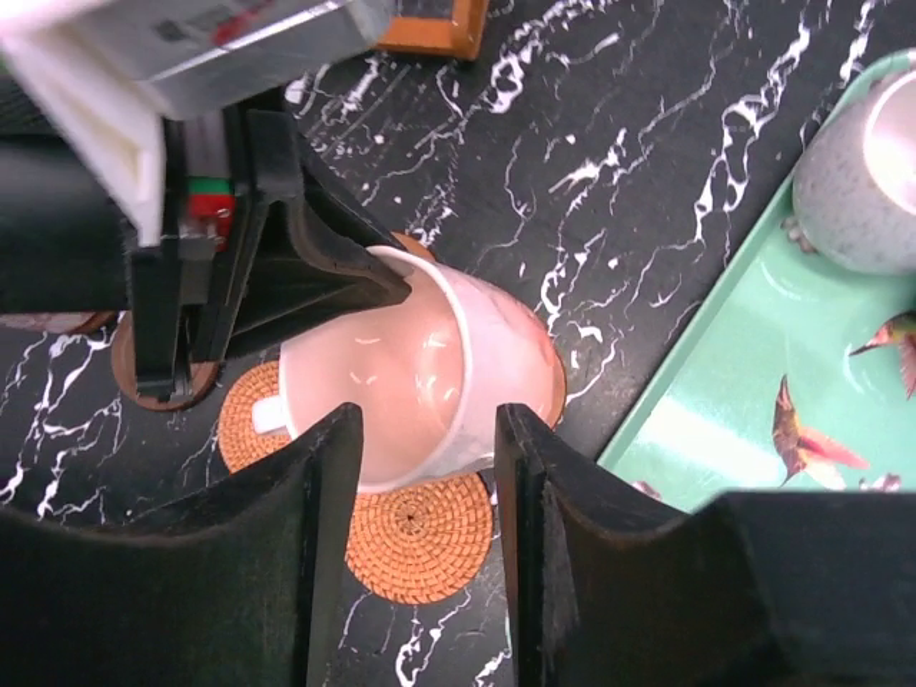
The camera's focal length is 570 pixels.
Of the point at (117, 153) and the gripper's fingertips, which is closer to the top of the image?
The point at (117, 153)
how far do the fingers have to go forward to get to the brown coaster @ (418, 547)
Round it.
About 5 cm
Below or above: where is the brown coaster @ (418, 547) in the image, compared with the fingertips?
Below
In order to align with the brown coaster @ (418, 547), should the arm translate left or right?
Left
